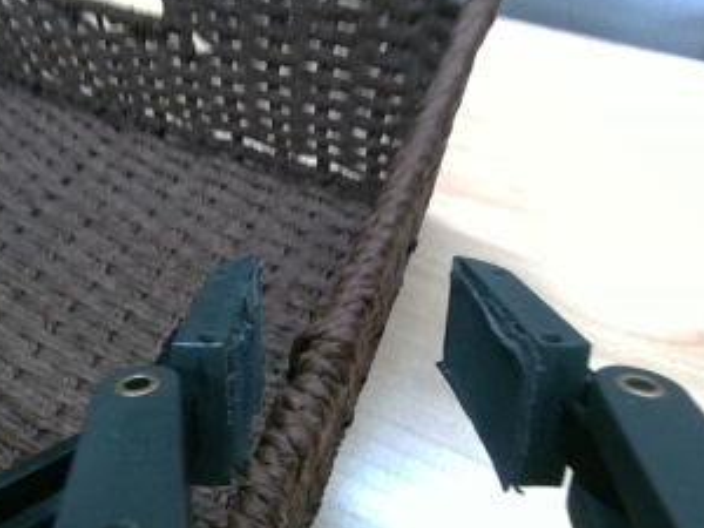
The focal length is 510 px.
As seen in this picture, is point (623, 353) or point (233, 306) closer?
point (233, 306)

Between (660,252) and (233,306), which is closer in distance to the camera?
(233,306)

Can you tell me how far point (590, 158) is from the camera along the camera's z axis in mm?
309

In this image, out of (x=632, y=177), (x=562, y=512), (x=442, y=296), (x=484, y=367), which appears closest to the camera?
(x=484, y=367)

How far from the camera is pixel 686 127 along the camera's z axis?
13.08 inches

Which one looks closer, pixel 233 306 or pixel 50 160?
pixel 233 306

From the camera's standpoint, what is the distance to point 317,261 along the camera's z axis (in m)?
0.24

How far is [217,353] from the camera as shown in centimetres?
7.1

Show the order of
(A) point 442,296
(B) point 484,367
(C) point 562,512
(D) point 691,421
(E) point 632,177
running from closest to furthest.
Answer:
(D) point 691,421 → (B) point 484,367 → (C) point 562,512 → (A) point 442,296 → (E) point 632,177

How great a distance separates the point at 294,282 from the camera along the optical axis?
0.760ft

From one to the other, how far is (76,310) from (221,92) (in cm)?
12.9

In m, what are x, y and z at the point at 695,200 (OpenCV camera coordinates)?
(0.188, -0.035, 0.295)

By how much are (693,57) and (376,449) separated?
168.9 centimetres

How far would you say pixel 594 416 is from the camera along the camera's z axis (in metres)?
0.07

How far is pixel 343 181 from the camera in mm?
264

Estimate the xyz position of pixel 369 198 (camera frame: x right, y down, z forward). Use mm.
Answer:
(9, -34, 263)

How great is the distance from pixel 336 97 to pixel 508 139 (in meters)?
0.13

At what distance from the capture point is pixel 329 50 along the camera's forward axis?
22.6 cm

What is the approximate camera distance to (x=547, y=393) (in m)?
0.07

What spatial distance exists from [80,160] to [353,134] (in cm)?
15.0

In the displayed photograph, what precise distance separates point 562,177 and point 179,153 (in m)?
0.21

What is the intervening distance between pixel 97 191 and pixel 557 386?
0.25 m

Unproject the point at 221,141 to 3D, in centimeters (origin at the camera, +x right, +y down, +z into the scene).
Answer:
(-7.2, -6.7, 27.5)
